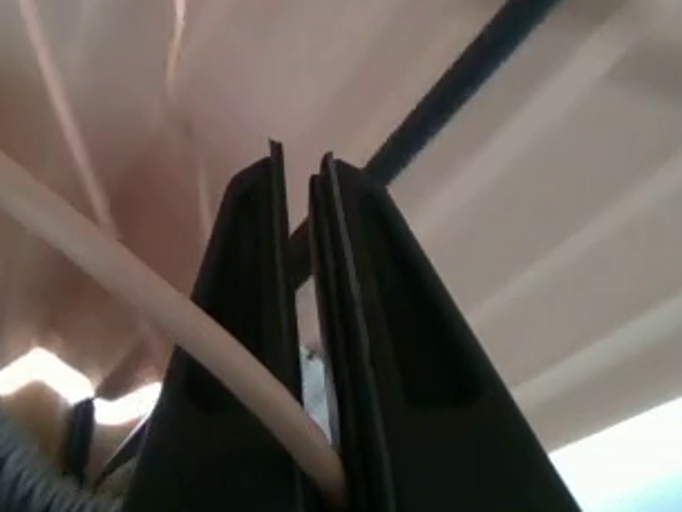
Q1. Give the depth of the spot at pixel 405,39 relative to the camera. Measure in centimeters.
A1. 59.8 centimeters

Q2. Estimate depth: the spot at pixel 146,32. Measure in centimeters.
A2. 58.0 centimeters

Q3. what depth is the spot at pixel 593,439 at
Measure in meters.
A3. 1.210 meters

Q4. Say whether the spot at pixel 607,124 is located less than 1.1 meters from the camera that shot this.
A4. yes

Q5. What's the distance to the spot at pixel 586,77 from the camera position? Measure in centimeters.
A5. 66.1 centimeters

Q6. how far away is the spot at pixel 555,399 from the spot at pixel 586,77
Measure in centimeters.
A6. 64.1 centimeters

